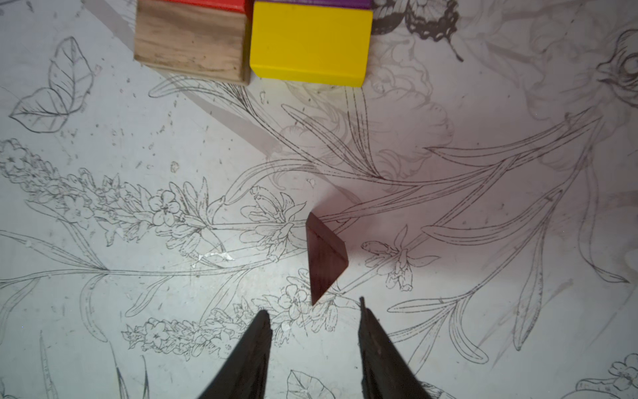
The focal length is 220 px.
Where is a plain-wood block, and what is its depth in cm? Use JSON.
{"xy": [193, 40], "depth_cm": 11.8}
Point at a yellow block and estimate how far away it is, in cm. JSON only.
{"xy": [311, 42], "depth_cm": 11.4}
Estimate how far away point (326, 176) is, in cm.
13.8
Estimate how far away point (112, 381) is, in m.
0.17
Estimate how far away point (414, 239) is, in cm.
13.9
